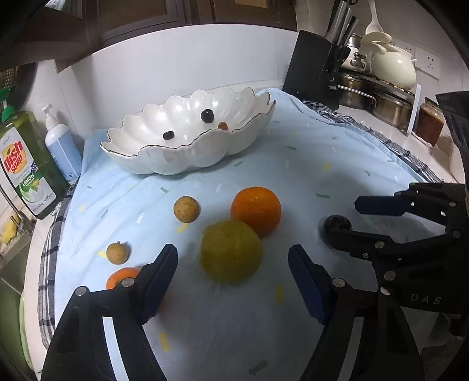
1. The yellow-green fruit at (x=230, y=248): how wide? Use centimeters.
4.4
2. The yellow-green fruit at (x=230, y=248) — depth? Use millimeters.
113
